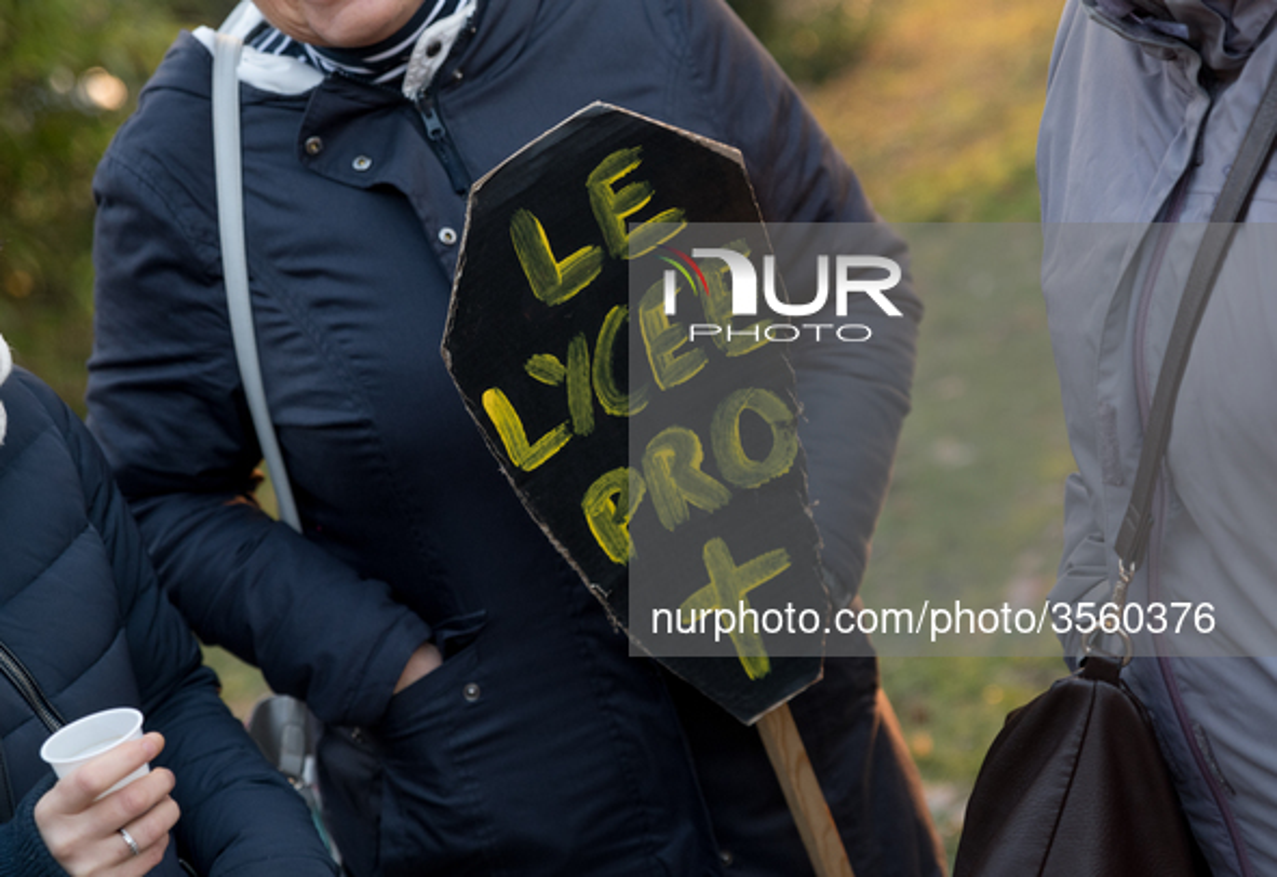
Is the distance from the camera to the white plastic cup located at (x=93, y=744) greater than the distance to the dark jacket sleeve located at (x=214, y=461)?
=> No
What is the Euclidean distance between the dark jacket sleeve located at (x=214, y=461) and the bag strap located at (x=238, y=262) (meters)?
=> 0.18 m
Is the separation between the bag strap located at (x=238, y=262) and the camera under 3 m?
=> Yes
